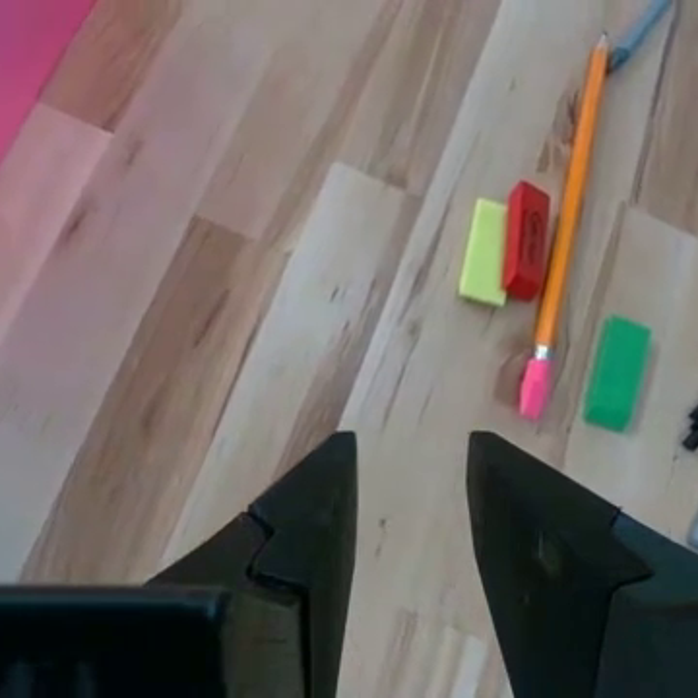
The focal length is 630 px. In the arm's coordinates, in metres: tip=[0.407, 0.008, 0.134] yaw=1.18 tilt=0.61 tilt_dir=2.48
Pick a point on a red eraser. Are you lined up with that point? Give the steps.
Red eraser: pixel (526, 239)
Spot straight below the gripper: (324, 488)
Gap right in the image: about 0.085 m
Gap up in the image: about 0.106 m
Image right, in the arm's axes = (cos(yaw), sin(yaw)) = (cos(1.18), sin(1.18)) = (0.381, 0.925)
Image up, in the arm's axes = (-sin(yaw), cos(yaw)) = (-0.925, 0.381)
Move = gap right * image right + gap up * image up = 0.085 * (0.381, 0.925) + 0.106 * (-0.925, 0.381) = (-0.066, 0.119) m
Target = tip + move = (0.407, 0.008) + (-0.066, 0.119) = (0.341, 0.127) m
Distance to move = sqrt((-0.066)^2 + 0.119^2) = 0.136 m
Lined up (within 0.02 m)? 0.136 >= 0.02, so no
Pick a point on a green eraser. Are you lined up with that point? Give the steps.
Green eraser: pixel (617, 369)
Spot straight below the gripper: (324, 488)
Gap right in the image: about 0.130 m
Gap up in the image: about 0.052 m
Image right, in the arm's axes = (cos(yaw), sin(yaw)) = (cos(1.18), sin(1.18)) = (0.381, 0.925)
Image up, in the arm's axes = (-sin(yaw), cos(yaw)) = (-0.925, 0.381)
Move = gap right * image right + gap up * image up = 0.130 * (0.381, 0.925) + 0.052 * (-0.925, 0.381) = (0.001, 0.140) m
Target = tip + move = (0.407, 0.008) + (0.001, 0.140) = (0.408, 0.148) m
Distance to move = sqrt(0.001^2 + 0.140^2) = 0.140 m
Lined up (within 0.02 m)? 0.140 >= 0.02, so no
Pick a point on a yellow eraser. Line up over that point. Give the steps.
Yellow eraser: pixel (481, 254)
Spot straight below the gripper: (324, 488)
Gap right in the image: about 0.068 m
Gap up in the image: about 0.103 m
Image right, in the arm's axes = (cos(yaw), sin(yaw)) = (cos(1.18), sin(1.18)) = (0.381, 0.925)
Image up, in the arm's axes = (-sin(yaw), cos(yaw)) = (-0.925, 0.381)
Move = gap right * image right + gap up * image up = 0.068 * (0.381, 0.925) + 0.103 * (-0.925, 0.381) = (-0.069, 0.102) m
Target = tip + move = (0.407, 0.008) + (-0.069, 0.102) = (0.338, 0.110) m
Distance to move = sqrt((-0.069)^2 + 0.102^2) = 0.123 m
Lined up to begin with (within 0.02 m)? 0.123 >= 0.02, so no
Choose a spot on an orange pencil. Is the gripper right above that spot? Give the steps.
Orange pencil: pixel (572, 194)
Spot straight below the gripper: (324, 488)
Gap right in the image: about 0.113 m
Gap up in the image: about 0.135 m
Image right, in the arm's axes = (cos(yaw), sin(yaw)) = (cos(1.18), sin(1.18)) = (0.381, 0.925)
Image up, in the arm's axes = (-sin(yaw), cos(yaw)) = (-0.925, 0.381)
Move = gap right * image right + gap up * image up = 0.113 * (0.381, 0.925) + 0.135 * (-0.925, 0.381) = (-0.082, 0.156) m
Target = tip + move = (0.407, 0.008) + (-0.082, 0.156) = (0.325, 0.164) m
Distance to move = sqrt((-0.082)^2 + 0.156^2) = 0.176 m
Lined up (within 0.02 m)? 0.176 >= 0.02, so no
